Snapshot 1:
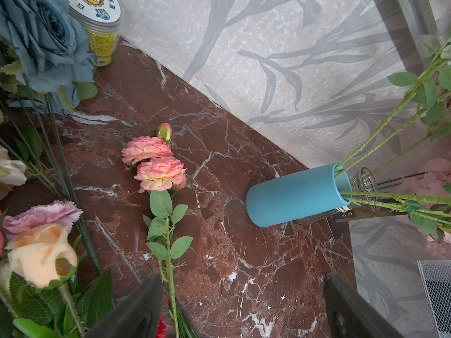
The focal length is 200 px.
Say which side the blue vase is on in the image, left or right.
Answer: Right.
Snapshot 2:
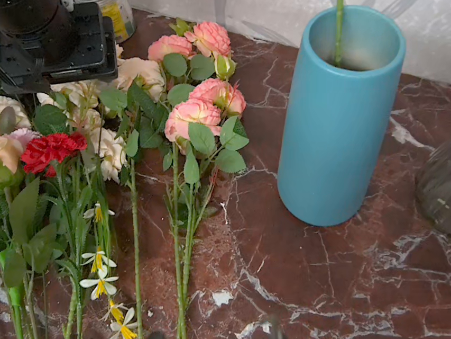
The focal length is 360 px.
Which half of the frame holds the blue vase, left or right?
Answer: Right.
